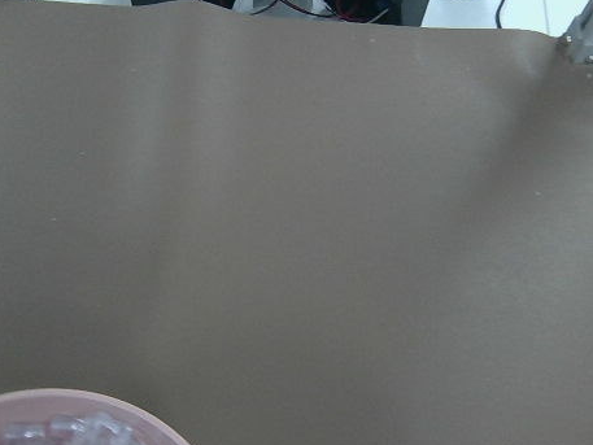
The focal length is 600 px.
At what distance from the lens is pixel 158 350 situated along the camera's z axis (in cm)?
39.5

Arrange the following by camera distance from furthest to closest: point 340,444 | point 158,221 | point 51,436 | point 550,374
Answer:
point 158,221 → point 550,374 → point 340,444 → point 51,436

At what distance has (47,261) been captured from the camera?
0.420 metres

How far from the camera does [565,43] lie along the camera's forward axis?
20.37 inches

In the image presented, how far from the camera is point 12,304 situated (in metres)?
0.404

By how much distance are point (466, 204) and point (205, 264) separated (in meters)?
0.198

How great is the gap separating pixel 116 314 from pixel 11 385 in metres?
0.079

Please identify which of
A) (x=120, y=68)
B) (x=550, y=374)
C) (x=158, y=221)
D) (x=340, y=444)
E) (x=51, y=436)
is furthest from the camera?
(x=120, y=68)

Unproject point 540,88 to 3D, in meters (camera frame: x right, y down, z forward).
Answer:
(0.200, -0.109, 0.506)

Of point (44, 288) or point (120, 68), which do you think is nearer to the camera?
point (44, 288)

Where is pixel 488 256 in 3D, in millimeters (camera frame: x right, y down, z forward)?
(138, 24, 436)

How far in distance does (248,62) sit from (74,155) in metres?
0.159

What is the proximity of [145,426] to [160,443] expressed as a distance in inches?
0.53

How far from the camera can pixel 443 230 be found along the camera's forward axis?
0.444m

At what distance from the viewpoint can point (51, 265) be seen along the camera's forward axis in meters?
0.419

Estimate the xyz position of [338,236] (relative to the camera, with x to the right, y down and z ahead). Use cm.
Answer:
(3.0, 1.0, 43.8)

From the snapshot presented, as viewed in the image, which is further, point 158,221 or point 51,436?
point 158,221

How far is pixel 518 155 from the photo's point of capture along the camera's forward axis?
47.6 centimetres

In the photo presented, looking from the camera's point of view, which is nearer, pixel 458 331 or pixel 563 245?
pixel 458 331

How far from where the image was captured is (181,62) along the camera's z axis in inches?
19.78

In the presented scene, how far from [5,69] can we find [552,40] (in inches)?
17.95

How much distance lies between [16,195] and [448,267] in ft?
1.045

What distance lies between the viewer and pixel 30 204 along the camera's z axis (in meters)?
0.439
